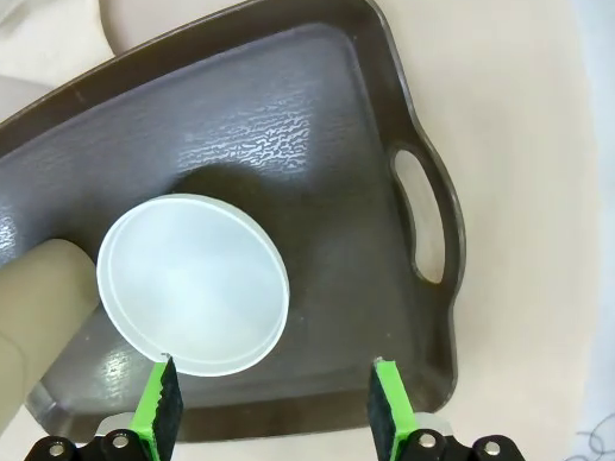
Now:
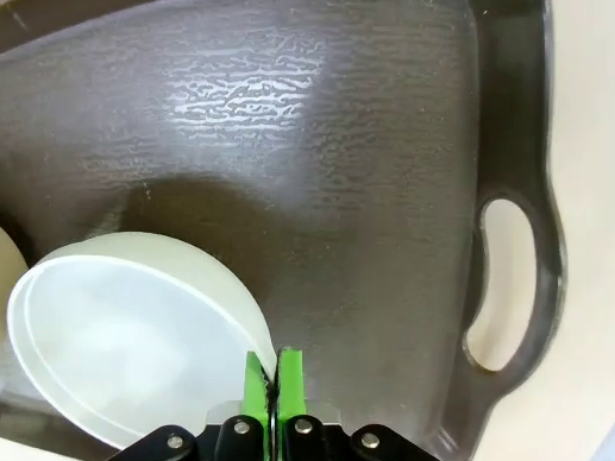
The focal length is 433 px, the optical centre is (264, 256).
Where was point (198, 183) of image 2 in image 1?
[207, 184]
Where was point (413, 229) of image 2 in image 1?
[349, 187]
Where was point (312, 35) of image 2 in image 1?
[257, 78]
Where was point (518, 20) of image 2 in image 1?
[371, 36]
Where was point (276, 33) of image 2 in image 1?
[236, 83]
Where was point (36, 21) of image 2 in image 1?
[91, 97]
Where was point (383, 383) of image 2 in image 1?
[366, 315]
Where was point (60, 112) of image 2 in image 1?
[112, 154]
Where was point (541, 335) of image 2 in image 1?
[453, 233]
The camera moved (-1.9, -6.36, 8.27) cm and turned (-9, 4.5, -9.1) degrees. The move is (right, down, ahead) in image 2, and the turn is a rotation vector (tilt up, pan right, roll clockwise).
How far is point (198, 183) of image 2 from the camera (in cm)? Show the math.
Match in image 1: (207, 184)
Lens distortion: small
With the camera's turn undone = (207, 184) rotated by (9, -4.5, 9.1) degrees = (187, 99)
Disparity in y = 99 - 183 = -84 px
Pixels from centre = 99 - 256 = -157 px
Depth = (focal length * move down - pixels from centre * move ahead) / disparity = (433 * (-6.36) - (-157) * 8.27) / (-84) = (-2753.88 - (-1298.39)) / (-84) = -1455.49 / (-84) = 17.3 cm
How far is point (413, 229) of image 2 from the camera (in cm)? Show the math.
Match in image 1: (349, 187)
Lens distortion: small
With the camera's turn undone = (349, 187) rotated by (9, -4.5, 9.1) degrees = (332, 129)
Disparity in y = 129 - 229 = -100 px
Pixels from centre = 129 - 256 = -127 px
Depth = (focal length * move down - pixels from centre * move ahead) / disparity = (433 * (-6.36) - (-127) * 8.27) / (-100) = (-2753.88 - (-1050.29)) / (-100) = -1703.59 / (-100) = 17.0 cm
